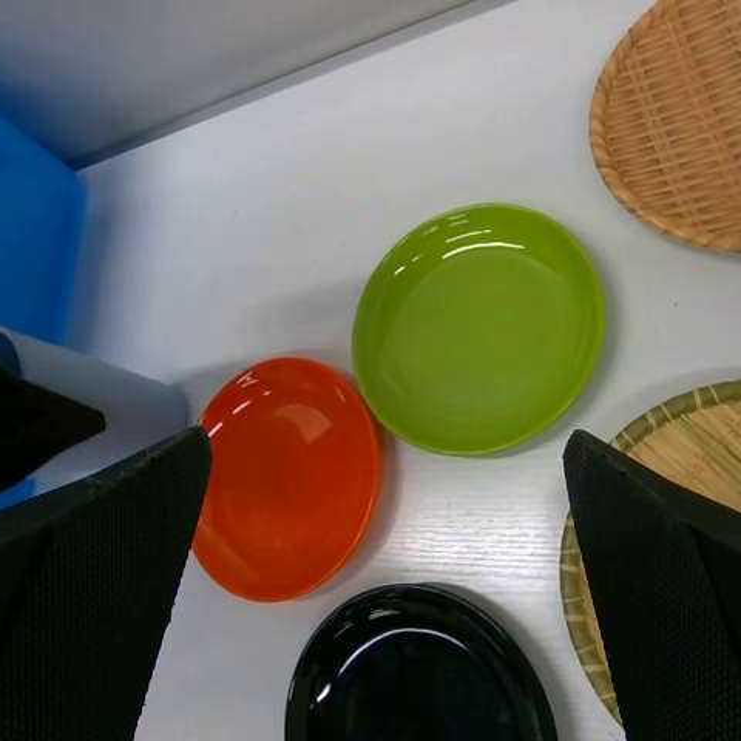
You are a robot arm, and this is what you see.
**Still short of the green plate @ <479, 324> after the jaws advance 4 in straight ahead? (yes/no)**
Yes.

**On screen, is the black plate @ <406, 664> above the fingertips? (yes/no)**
No.

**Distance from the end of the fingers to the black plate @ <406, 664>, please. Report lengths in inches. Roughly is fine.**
9

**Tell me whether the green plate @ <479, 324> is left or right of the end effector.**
right

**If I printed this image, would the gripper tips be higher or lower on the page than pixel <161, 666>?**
Higher.

